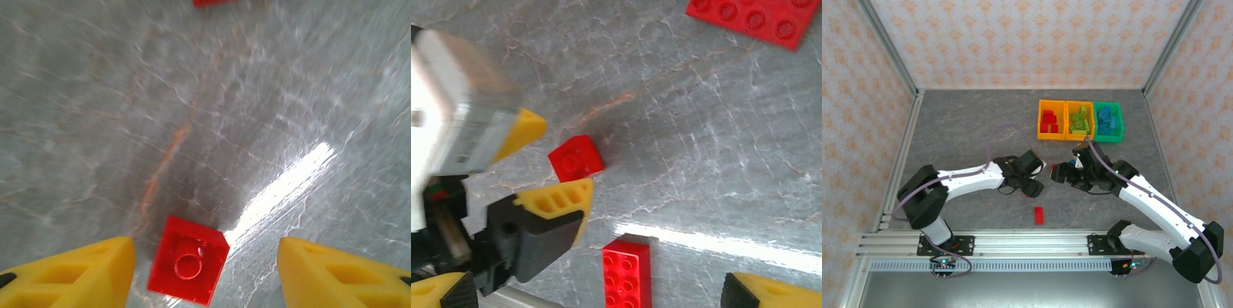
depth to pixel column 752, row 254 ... 9 in
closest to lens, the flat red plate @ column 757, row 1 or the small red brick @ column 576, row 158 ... the flat red plate
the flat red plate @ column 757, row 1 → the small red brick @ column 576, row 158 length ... 6 in
